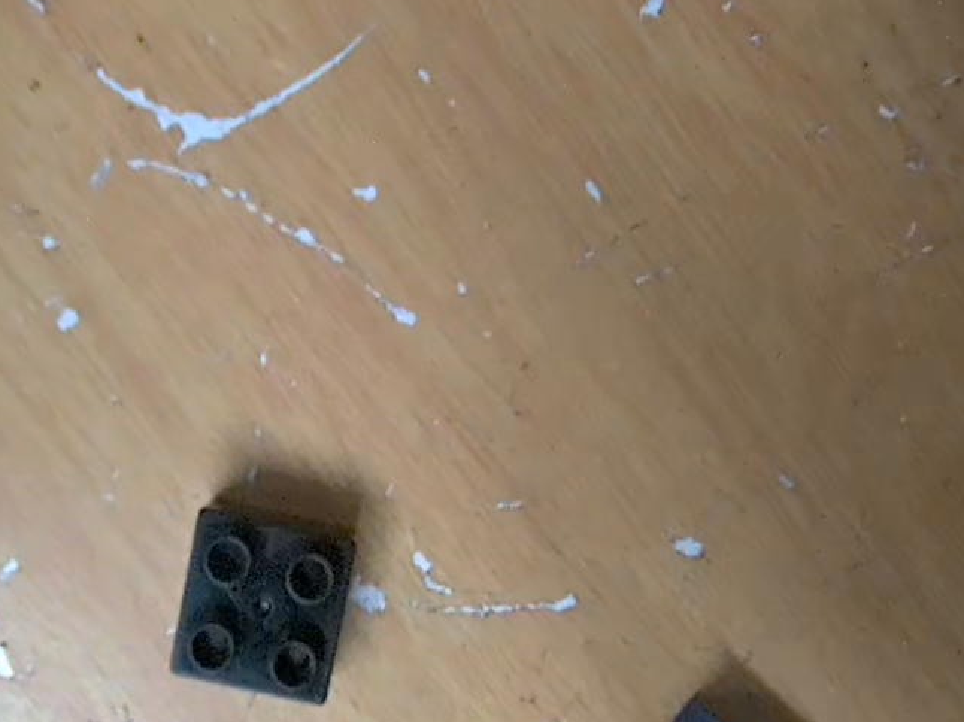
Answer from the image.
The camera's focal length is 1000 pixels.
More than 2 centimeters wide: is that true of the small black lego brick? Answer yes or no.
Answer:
Yes.
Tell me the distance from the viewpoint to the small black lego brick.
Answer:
Around 19.5 centimeters.
